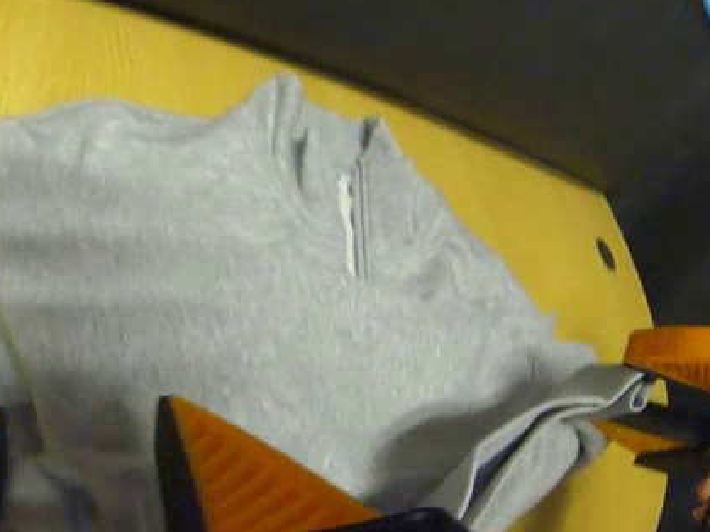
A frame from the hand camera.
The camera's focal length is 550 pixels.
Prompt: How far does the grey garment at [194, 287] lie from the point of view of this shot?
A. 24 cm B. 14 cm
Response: A

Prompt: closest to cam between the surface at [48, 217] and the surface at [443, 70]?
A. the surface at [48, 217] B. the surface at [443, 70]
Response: A

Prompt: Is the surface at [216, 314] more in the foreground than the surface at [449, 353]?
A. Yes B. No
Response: A

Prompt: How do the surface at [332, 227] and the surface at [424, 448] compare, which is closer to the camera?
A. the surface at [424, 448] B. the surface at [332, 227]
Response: A

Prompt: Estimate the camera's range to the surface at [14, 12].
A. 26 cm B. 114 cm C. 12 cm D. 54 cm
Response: A

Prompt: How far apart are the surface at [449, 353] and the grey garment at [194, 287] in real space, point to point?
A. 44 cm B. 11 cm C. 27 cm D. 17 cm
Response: D

